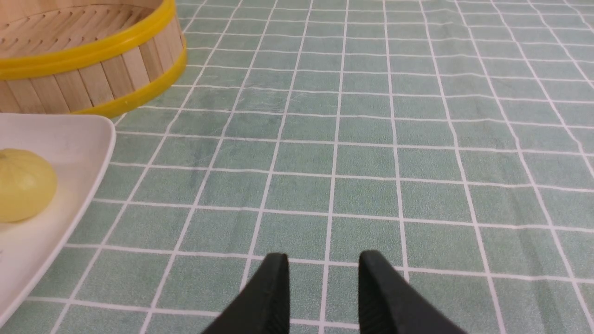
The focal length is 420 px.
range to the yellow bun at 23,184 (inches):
10.5
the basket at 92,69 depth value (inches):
13.7
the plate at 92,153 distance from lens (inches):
12.8
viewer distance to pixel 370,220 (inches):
11.2
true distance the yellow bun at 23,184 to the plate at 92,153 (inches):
2.5
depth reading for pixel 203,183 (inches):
12.4
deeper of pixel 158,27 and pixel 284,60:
pixel 284,60
